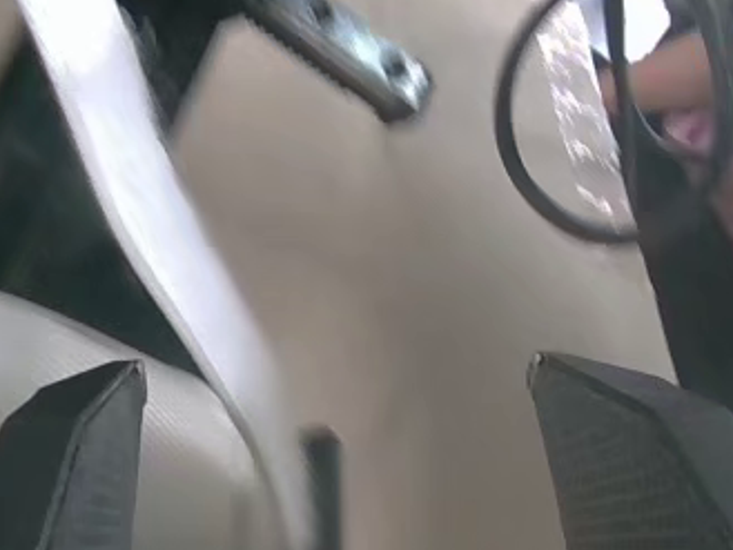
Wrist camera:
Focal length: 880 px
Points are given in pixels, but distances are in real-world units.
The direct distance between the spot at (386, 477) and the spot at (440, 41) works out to 21 cm.
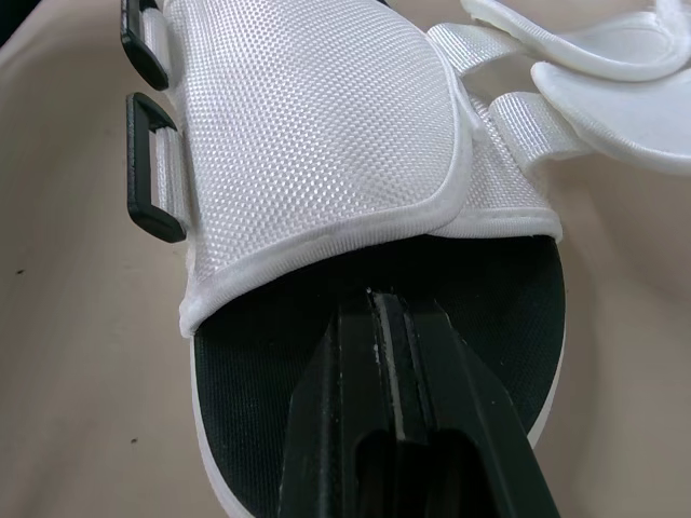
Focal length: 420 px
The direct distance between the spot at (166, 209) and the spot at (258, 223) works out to 2 cm.
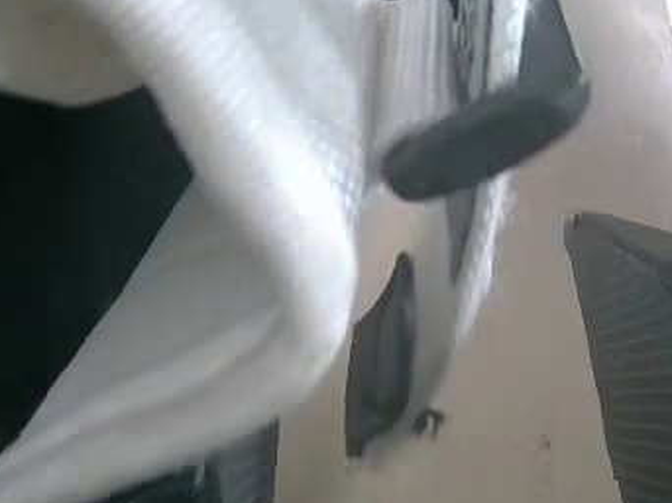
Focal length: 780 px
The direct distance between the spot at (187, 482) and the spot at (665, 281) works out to 5 cm.
